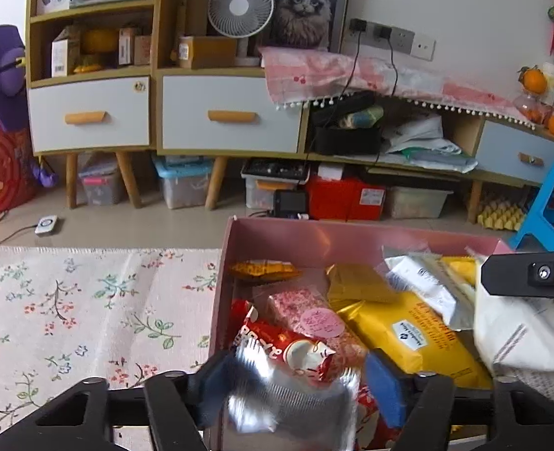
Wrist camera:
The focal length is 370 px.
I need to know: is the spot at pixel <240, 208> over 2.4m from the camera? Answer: No.
